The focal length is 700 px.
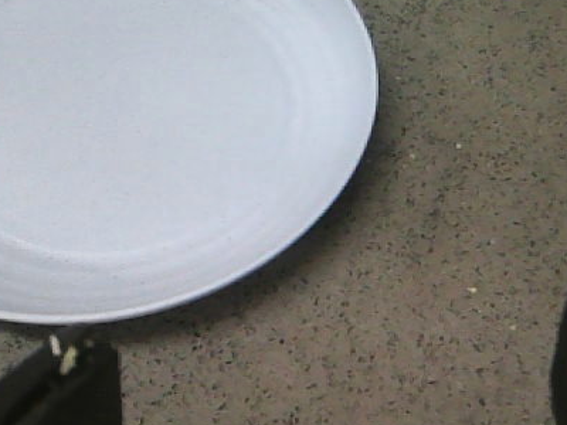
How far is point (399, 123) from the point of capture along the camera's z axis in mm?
318

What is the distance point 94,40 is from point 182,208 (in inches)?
4.19

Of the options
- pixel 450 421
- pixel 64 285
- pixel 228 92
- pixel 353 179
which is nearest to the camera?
pixel 450 421

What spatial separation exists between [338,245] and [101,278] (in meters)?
0.093

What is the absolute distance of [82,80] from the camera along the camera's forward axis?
1.070 ft

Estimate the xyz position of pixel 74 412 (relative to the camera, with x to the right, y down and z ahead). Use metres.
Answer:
(-0.029, 0.028, 0.101)

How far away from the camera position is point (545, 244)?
286 mm

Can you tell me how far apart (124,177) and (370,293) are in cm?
11.4

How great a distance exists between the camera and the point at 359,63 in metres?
0.300

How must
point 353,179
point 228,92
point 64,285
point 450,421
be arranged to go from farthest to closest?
point 228,92 > point 353,179 > point 64,285 > point 450,421

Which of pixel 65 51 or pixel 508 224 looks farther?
pixel 65 51

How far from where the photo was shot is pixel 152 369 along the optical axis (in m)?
0.258

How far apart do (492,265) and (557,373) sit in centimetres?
17.3

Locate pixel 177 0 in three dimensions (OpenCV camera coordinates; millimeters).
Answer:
(-53, -107, 350)

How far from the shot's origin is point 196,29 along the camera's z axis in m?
0.343

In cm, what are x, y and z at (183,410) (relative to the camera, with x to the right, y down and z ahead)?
(-3.5, 6.9, 25.0)

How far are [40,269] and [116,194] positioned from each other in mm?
42

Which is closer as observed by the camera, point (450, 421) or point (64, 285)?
point (450, 421)

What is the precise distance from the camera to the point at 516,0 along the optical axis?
361 mm

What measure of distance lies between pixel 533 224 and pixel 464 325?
5.7cm

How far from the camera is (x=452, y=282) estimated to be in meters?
0.276

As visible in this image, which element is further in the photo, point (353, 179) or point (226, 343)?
point (353, 179)

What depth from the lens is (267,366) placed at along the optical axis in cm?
25.8
